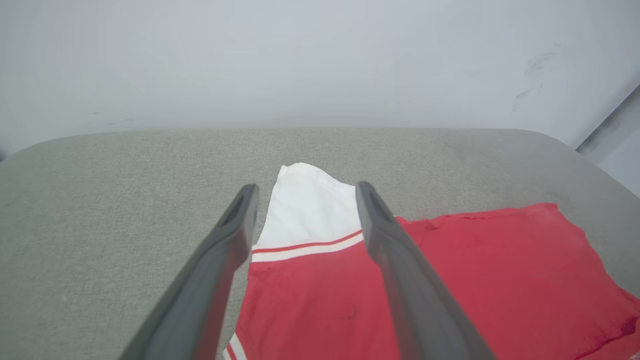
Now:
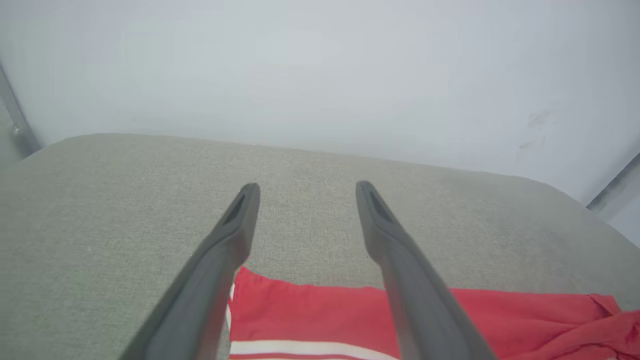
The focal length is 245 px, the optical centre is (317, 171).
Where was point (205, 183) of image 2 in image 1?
[184, 191]
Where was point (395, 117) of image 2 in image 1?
[385, 77]
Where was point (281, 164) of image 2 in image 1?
[267, 153]
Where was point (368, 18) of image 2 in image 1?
out of view
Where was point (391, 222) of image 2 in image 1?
on the gripper
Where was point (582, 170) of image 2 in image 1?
[576, 113]
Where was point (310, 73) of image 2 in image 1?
[286, 36]
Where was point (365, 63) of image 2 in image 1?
[348, 17]
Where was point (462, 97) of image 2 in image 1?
[457, 48]
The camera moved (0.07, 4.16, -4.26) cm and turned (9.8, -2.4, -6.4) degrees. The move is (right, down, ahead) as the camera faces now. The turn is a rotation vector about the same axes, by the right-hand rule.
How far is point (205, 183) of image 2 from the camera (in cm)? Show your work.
Match in image 1: (184, 191)
Lens distortion: small
Without the rotation = (184, 191) rotated by (-9.8, 2.4, 6.4) degrees = (190, 219)
Parallax in y = 219 - 183 = 36 px
Pixels from centre = 219 - 171 = 48 px
Depth = (focal length * move down - pixels from centre * move ahead) / parallax = (245 * 4.16 - 48 * (-4.26)) / 36 = (1019.2 - (-204.48)) / 36 = 1223.68 / 36 = 34.0 cm
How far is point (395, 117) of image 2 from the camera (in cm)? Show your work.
Match in image 1: (385, 77)
Lens distortion: small
Without the rotation = (385, 77) rotated by (-9.8, 2.4, 6.4) degrees = (400, 130)
Parallax in y = 130 - 117 = 13 px
Pixels from centre = 130 - 171 = -41 px
Depth = (focal length * move down - pixels from centre * move ahead) / parallax = (245 * 4.16 - (-41) * (-4.26)) / 13 = (1019.2 - 174.66) / 13 = 844.54 / 13 = 65.0 cm
